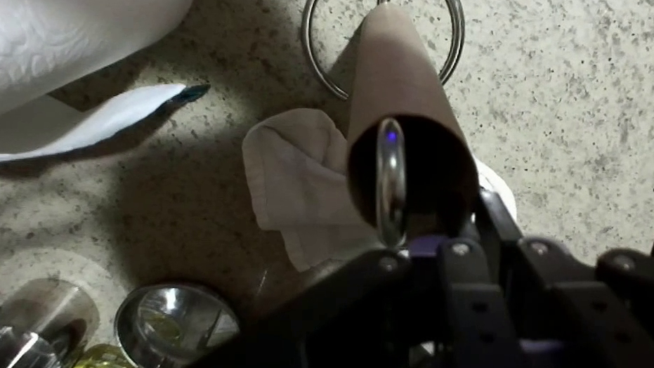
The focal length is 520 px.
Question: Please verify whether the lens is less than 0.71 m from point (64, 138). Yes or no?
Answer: Yes

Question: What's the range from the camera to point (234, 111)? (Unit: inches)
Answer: About 18.3 in

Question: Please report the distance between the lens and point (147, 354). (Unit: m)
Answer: About 0.572 m

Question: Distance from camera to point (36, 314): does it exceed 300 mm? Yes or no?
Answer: Yes

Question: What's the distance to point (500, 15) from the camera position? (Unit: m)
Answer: About 0.409 m

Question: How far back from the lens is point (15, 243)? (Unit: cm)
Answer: About 54.5 cm

